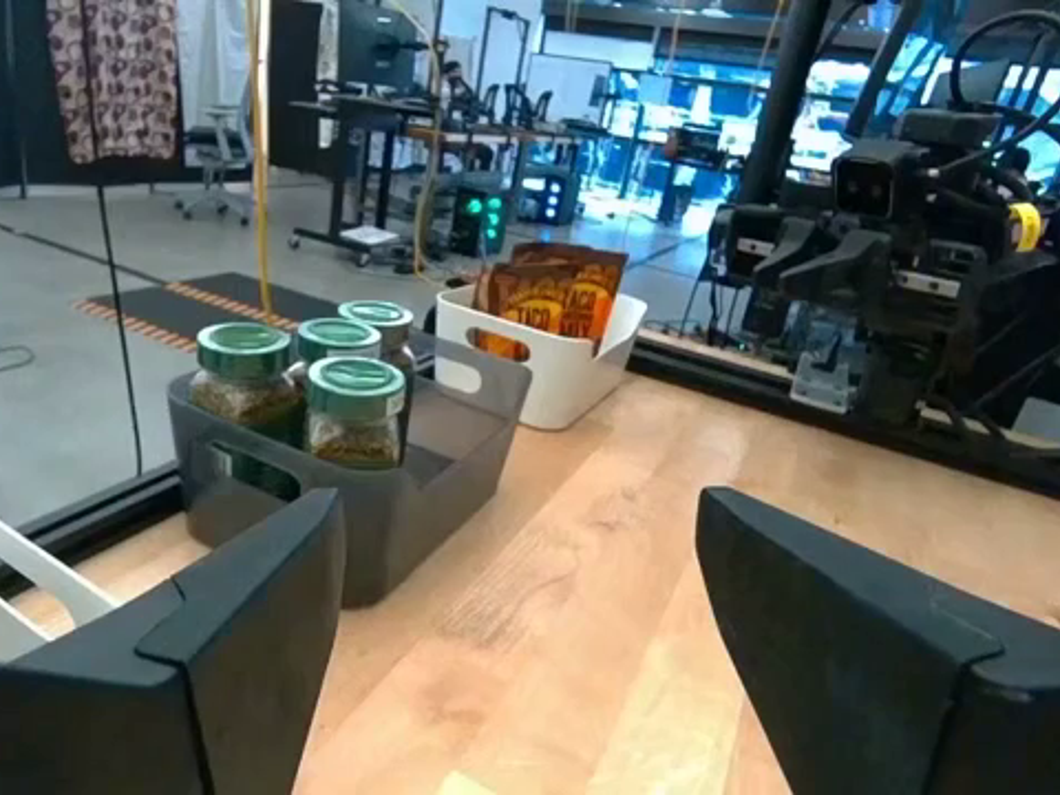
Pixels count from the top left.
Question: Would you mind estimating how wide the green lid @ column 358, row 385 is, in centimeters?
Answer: approximately 4.2 centimeters

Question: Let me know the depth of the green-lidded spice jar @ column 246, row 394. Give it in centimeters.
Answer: approximately 34.2 centimeters

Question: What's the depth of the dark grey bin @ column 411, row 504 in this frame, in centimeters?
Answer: approximately 34.5 centimeters

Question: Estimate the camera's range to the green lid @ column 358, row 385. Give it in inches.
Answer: approximately 12.5 inches

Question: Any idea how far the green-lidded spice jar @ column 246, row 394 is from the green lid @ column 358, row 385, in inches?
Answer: approximately 2.4 inches

